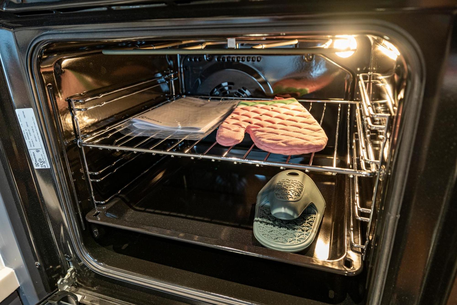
Let me know the depth of the clear plastic wrapper. About 660 mm
the depth at the pink oven mitt? About 599 mm
